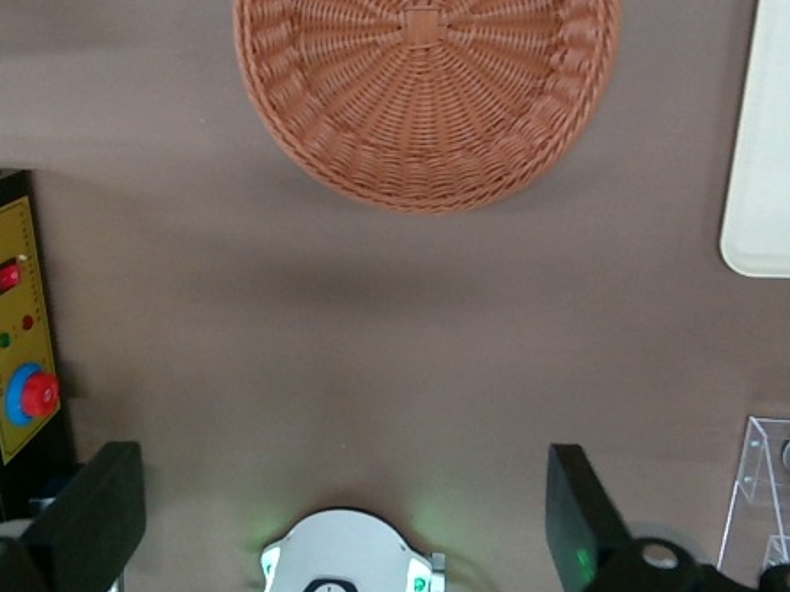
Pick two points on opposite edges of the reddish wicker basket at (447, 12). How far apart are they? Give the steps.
Physical size ~ 28.9 cm
Endpoints: (236, 12), (619, 12)
Size in pixels = 619 - 236 = 383 px
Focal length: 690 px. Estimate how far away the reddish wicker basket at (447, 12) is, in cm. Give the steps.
Depth = focal length * physical size / size in pixels = 690 * 28.9 / 383 = 52.1 cm
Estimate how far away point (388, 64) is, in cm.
57.6
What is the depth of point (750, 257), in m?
0.61
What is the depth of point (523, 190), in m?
0.61
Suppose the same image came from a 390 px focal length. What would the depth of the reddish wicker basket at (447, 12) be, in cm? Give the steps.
Depth = focal length * physical size / size in pixels = 390 * 28.9 / 383 = 29.4 cm
